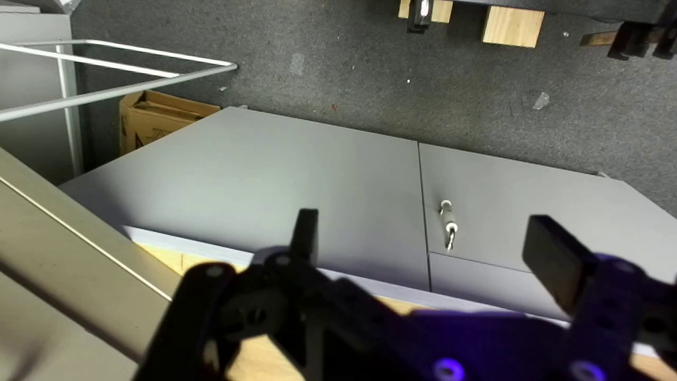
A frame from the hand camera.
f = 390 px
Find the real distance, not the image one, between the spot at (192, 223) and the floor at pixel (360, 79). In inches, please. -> 35.0
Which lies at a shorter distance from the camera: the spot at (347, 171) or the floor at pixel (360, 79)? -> spot at (347, 171)
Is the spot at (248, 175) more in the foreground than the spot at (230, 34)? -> Yes
